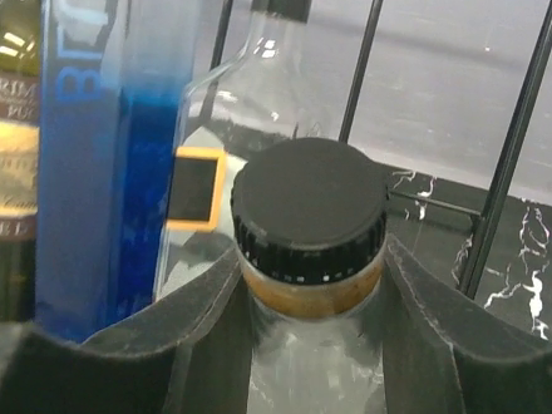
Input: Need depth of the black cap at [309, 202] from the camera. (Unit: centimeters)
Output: About 10 cm.
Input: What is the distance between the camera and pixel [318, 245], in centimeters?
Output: Estimated at 9 cm.
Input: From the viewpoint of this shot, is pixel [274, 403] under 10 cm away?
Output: no
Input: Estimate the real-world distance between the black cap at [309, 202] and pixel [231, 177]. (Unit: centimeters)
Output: Close to 14 cm.
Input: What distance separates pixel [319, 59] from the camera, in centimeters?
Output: It's 38 cm away.
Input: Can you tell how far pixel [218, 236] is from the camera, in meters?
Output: Looks like 0.25 m.
